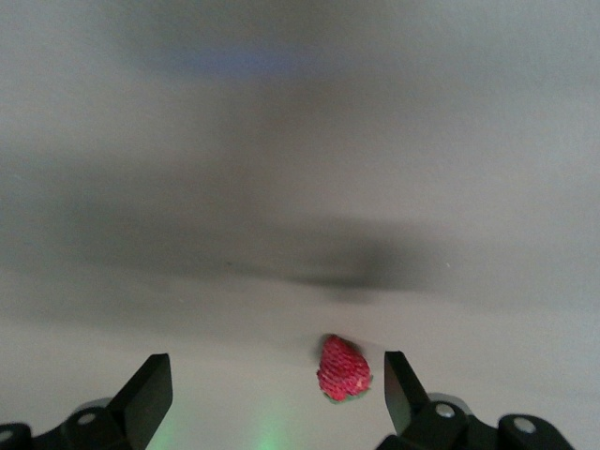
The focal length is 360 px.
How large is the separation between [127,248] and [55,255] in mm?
47

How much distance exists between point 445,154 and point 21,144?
0.186m

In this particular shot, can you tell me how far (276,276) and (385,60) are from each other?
11.7 cm

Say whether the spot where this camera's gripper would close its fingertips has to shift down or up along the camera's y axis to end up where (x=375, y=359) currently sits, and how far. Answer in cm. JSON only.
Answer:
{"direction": "down", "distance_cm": 2.4}

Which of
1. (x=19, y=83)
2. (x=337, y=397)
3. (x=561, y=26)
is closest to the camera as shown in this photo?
(x=561, y=26)

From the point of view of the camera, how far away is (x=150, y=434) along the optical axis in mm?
129

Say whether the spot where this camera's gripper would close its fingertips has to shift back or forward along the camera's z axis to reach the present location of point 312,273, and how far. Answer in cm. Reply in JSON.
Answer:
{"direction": "forward", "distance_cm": 2.6}

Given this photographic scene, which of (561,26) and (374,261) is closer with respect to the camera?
(561,26)

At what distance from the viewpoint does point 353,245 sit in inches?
6.95

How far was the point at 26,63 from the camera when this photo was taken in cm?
14.1

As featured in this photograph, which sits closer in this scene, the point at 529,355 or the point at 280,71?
the point at 280,71

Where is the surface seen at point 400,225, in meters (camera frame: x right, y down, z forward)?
(0.045, 0.000, 0.167)

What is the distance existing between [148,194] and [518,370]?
23.5 centimetres

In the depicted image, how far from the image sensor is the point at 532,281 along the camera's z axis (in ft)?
0.583

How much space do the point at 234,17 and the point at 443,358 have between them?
21.2 cm

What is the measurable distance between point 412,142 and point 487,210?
0.048 meters

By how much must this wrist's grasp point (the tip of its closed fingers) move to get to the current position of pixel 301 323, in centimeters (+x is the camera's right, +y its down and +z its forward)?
(1.0, -0.2, 5.2)

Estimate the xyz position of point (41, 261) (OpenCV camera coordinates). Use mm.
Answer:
(-151, 20, 208)

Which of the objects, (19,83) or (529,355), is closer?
(19,83)

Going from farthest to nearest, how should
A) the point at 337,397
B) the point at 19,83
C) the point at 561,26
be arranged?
the point at 337,397 > the point at 19,83 > the point at 561,26

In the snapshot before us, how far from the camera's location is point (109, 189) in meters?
0.173

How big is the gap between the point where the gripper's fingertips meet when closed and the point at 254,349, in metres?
0.077

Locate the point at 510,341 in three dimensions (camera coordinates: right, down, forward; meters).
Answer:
(0.119, 0.066, 0.205)

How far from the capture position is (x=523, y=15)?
114 mm

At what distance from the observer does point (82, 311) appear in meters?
0.233

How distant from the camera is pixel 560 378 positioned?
219mm

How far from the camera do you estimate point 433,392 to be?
24.1 centimetres
